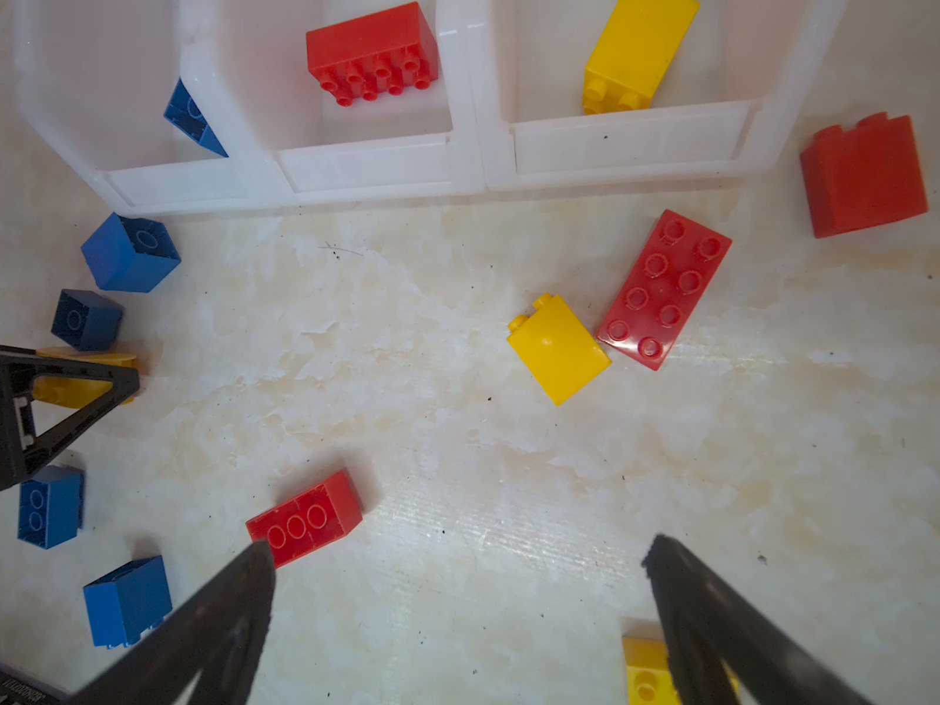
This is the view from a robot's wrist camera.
Looking at this wrist camera image, in which direction, left or right, would the small red square lego at (865, 187) have to be shifted to sit in line with the gripper?
left
Would the fingertips end up short of the yellow brick at (641, 37) if the gripper moved forward exactly 200 mm? (Y/N)
N
Would moving right or moving left take the gripper away from the yellow brick at (641, 37)?
left
Up or down in the image: which way must the small red square lego at (865, 187) move to reach the yellow brick at (641, 37)?
up
